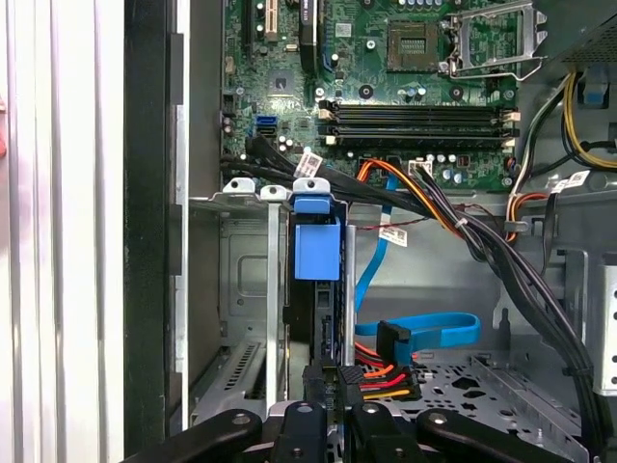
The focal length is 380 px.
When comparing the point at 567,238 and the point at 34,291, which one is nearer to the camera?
the point at 567,238

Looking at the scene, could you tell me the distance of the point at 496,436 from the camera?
9.9 cm

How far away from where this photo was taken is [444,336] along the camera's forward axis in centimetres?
19.7

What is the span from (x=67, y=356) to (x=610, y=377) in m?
0.403

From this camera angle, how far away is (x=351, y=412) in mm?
116

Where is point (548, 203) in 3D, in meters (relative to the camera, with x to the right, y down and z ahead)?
(0.164, -0.023, 0.258)

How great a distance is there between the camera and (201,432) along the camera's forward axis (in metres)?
0.099

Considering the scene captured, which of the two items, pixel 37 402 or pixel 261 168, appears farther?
pixel 37 402

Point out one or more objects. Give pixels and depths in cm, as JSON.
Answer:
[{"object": "power plug", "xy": [373, 377], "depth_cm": 17.6}, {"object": "drive cage", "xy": [241, 260], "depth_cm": 33.9}, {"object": "motherboard", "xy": [386, 57], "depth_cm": 31.9}]

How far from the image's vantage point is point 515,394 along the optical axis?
0.829ft

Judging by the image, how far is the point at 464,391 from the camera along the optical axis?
0.279 meters

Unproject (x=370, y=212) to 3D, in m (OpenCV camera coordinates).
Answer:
(0.047, -0.018, 0.284)

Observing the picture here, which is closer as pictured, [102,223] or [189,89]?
[189,89]

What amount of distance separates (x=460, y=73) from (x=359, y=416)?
11.86 inches

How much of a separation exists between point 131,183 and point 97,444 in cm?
30.2

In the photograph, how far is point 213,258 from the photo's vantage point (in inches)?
12.23

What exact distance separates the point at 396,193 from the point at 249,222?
133 mm

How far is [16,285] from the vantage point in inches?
13.71
